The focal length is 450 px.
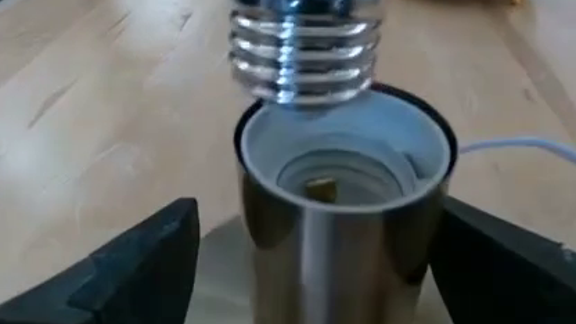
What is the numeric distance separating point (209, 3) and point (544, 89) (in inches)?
10.00

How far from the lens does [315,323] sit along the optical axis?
94 millimetres

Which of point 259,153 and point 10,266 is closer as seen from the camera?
point 259,153

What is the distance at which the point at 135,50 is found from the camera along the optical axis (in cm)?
29.7

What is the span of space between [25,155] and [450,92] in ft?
0.71

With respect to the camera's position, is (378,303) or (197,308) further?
(197,308)

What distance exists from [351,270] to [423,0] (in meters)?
0.33

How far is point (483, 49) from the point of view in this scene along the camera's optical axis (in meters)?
0.29

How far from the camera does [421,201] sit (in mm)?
78

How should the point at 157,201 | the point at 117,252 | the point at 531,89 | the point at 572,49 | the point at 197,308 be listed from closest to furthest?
the point at 117,252
the point at 197,308
the point at 157,201
the point at 531,89
the point at 572,49

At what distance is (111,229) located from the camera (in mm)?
170

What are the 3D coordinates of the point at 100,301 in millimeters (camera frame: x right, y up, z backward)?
(-25, -19, -61)

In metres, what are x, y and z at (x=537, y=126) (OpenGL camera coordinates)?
(0.119, 0.017, -0.220)

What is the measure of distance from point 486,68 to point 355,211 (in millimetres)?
227

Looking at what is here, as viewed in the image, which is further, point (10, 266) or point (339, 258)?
point (10, 266)

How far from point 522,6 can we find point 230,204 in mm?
292

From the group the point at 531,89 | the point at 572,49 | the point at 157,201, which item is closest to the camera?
the point at 157,201

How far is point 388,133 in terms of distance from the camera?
0.323 ft

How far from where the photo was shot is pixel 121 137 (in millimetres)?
218

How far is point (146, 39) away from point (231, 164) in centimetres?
15.9

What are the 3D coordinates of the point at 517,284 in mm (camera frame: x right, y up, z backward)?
(36, -19, -74)

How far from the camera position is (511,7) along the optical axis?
1.132 ft

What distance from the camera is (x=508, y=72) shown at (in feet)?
0.86
